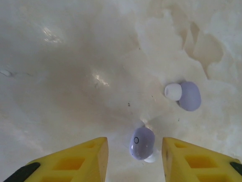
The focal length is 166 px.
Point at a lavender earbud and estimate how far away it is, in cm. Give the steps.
Location: (142, 143)
Edge pixels: (140, 160), (144, 126)
Size in the image = sqrt((144 - 140)**2 + (160 - 126)**2) = 34 px
Real size ~ 2.2 cm
Depth = focal length * real size / size in the image = 166 * 2.2 / 34 = 10.7 cm
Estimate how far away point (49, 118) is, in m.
0.097
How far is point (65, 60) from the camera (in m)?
0.095
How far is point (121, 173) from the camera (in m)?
0.118
